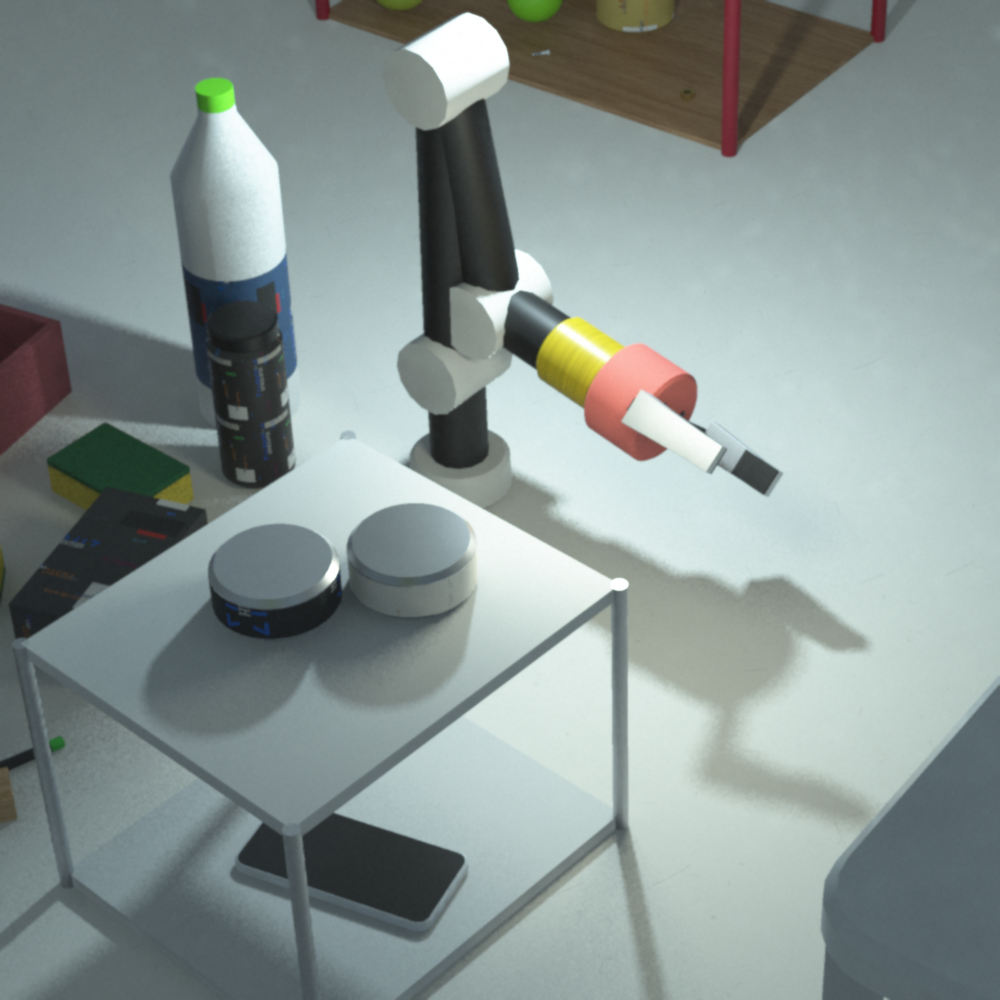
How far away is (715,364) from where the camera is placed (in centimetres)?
222.8

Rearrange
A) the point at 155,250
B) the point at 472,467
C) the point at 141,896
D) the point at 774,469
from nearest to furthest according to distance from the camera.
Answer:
the point at 141,896 < the point at 774,469 < the point at 472,467 < the point at 155,250

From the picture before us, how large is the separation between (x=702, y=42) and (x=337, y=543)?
45.97 inches

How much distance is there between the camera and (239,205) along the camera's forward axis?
2.035 metres

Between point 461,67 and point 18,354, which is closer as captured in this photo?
point 461,67

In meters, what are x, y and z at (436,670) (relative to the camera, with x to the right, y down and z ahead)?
(-0.040, 0.107, 1.589)

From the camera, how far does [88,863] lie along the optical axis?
1757 mm

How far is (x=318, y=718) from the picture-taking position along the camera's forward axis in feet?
5.111

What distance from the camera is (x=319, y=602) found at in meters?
1.609

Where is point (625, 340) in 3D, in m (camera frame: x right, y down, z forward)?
(0.113, -0.143, 2.263)

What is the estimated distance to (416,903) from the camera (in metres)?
1.706

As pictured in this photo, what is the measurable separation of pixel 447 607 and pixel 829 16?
51.99 inches

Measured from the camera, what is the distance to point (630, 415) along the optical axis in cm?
182.9

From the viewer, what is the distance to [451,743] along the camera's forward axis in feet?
6.039

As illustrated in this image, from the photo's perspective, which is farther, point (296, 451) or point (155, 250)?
point (155, 250)

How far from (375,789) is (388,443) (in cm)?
43.1

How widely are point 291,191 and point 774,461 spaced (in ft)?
2.082
